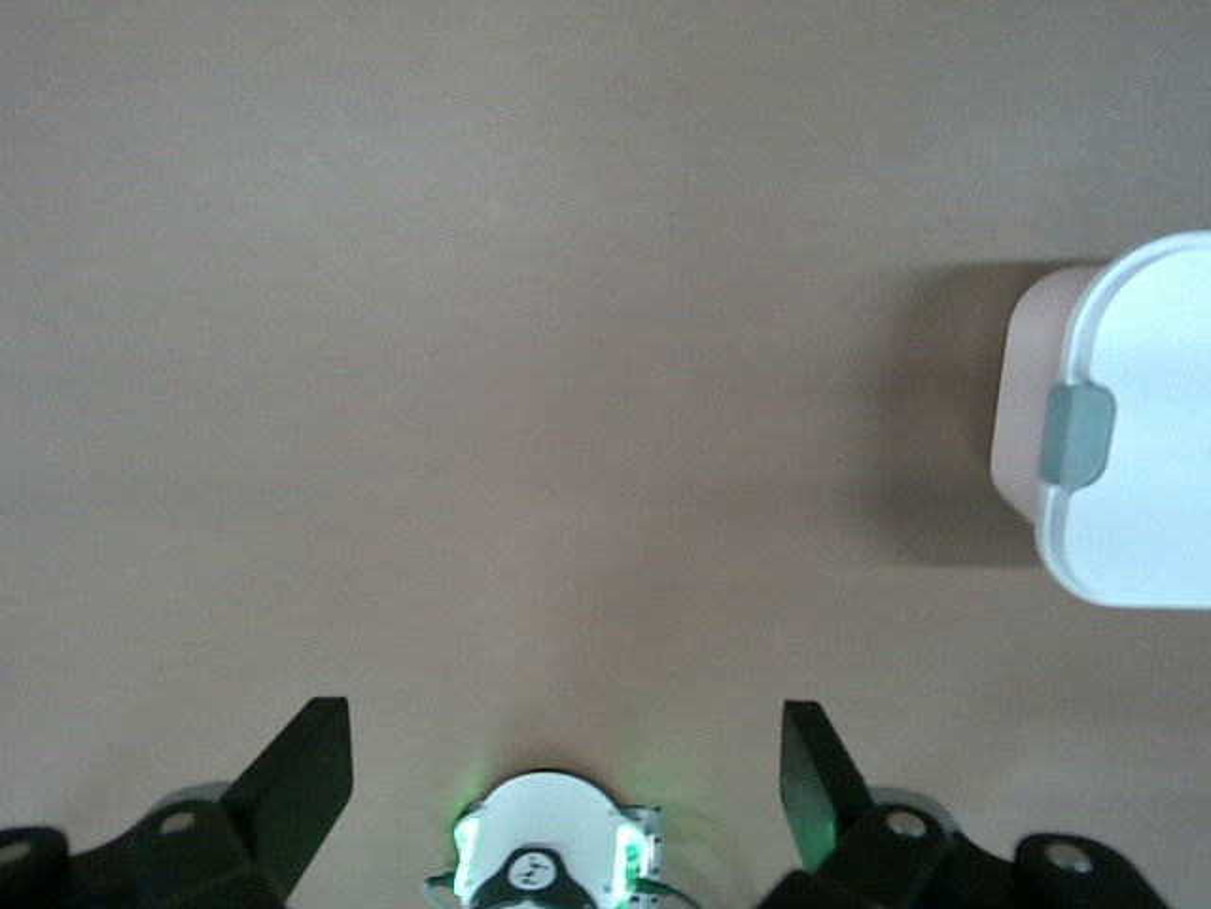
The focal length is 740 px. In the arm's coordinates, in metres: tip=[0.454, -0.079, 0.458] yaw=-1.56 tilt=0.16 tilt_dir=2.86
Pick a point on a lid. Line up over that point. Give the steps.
Lid: at (1124, 464)
Spot straight below the gripper: (624, 403)
Offset right in the image ≈ 0.314 m
Offset up in the image ≈ -0.015 m
Image right, in the arm's axes = (cos(yaw), sin(yaw)) = (cos(-1.56), sin(-1.56)) = (0.011, -1.000)
Image up, in the arm's axes = (-sin(yaw), cos(yaw)) = (1.000, 0.011)
Move = offset right * image right + offset up * image up = 0.314 * (0.011, -1.000) + (-0.015) * (1.000, 0.011) = (-0.012, -0.314) m
Goal = tip + move = (0.454, -0.079) + (-0.012, -0.314) = (0.442, -0.393) m
Length of the move = sqrt((-0.012)^2 + (-0.314)^2) = 0.314 m
Lined up already (within 0.02 m)? 0.314 >= 0.02, so no
